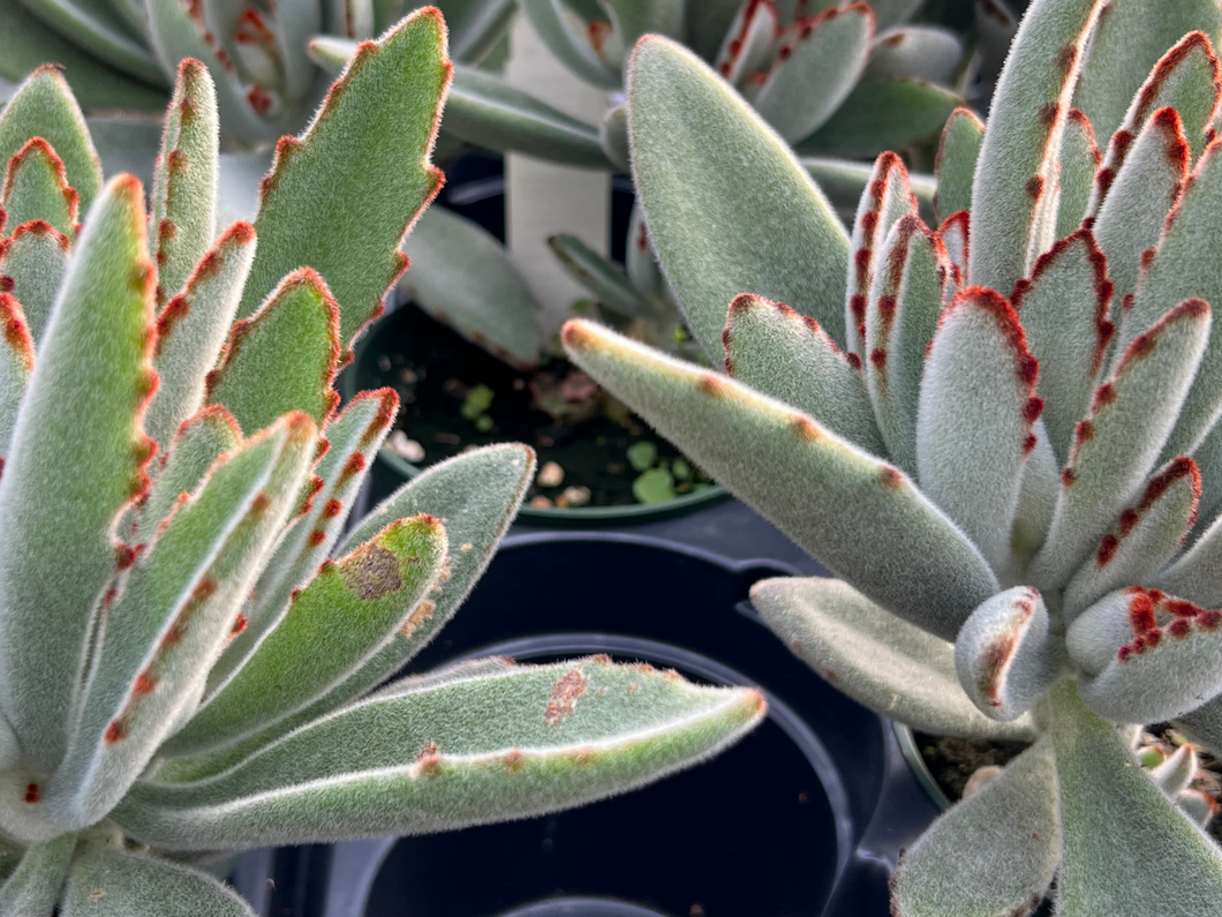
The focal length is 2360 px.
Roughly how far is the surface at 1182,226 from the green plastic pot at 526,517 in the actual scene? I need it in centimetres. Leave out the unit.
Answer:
20
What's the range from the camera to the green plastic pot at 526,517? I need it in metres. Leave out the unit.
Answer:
0.56
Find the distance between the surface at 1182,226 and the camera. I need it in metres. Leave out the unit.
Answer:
0.41
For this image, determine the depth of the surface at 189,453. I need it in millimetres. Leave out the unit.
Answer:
395
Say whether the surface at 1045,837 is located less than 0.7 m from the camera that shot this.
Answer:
Yes.
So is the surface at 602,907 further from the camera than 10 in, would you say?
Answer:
Yes.
